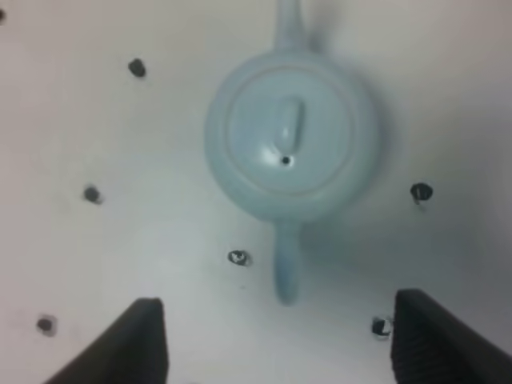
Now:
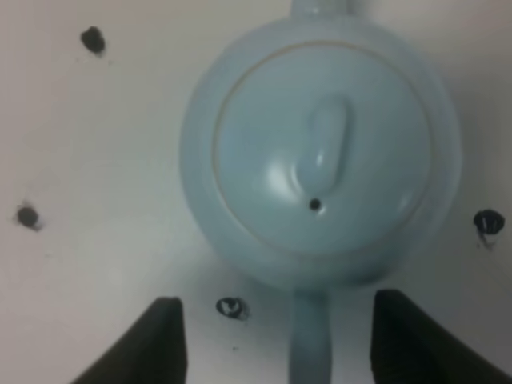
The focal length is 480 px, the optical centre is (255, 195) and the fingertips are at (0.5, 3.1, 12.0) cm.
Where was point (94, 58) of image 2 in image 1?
[137, 80]
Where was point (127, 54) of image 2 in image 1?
[162, 78]
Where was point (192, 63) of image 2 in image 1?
[207, 82]
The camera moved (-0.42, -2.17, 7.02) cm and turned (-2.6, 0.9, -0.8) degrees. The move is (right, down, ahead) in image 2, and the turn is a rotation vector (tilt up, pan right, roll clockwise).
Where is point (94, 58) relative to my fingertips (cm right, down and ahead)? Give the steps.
In image 1: (137, 80)
Lens distortion: small
With the camera's turn undone = (137, 80) rotated by (2.6, -0.9, 0.8) degrees = (129, 54)
Shift in x = 129 - 94 = 35 px
Pixels from centre = 129 - 255 = -126 px
Depth = (focal length × move right - pixels from centre × move ahead) / shift = (480 × (-0.42) - (-126) × 7.02) / 35 = (-201.6 - (-884.52)) / 35 = 682.92 / 35 = 19.5 cm
Right of the camera = (x - centre x) × depth / focal length = (94 - 255) × 19.5 / 480 = -6.5 cm
Down from the camera = (y - centre y) × depth / focal length = (58 - 195) × 19.5 / 480 = -5.6 cm
From the fingertips = (right, down, depth) - fingertips = (-6.5, -5.6, 19.5) - (0.5, 3.1, 12.0) = (-7.0, -8.7, 7.5) cm
Between the fingers? no
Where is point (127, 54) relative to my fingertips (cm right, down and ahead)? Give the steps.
In image 1: (162, 78)
Lens distortion: small
With the camera's turn undone = (162, 78) rotated by (2.6, -0.9, 0.8) degrees = (155, 53)
Shift in x = 155 - 127 = 28 px
Pixels from centre = 155 - 255 = -100 px
Depth = (focal length × move right - pixels from centre × move ahead) / shift = (480 × (-0.42) - (-100) × 7.02) / 28 = (-201.6 - (-702)) / 28 = 500.4 / 28 = 17.9 cm
Right of the camera = (x - centre x) × depth / focal length = (127 - 255) × 17.9 / 480 = -4.8 cm
Down from the camera = (y - centre y) × depth / focal length = (54 - 195) × 17.9 / 480 = -5.3 cm
From the fingertips = (right, down, depth) - fingertips = (-4.8, -5.3, 17.9) - (0.5, 3.1, 12.0) = (-5.3, -8.4, 5.9) cm
Between the fingers? no
